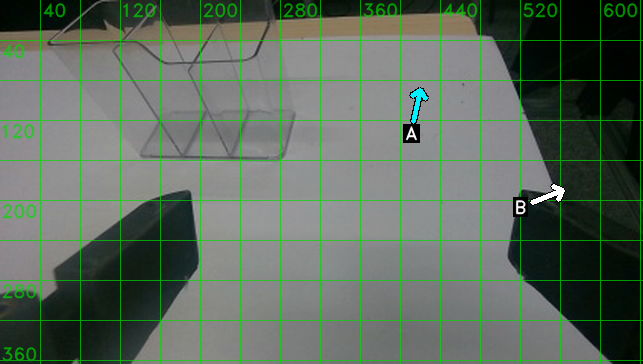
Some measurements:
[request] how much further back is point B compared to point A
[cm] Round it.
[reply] About 65 cm.
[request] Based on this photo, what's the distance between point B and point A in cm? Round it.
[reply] About 90 cm.
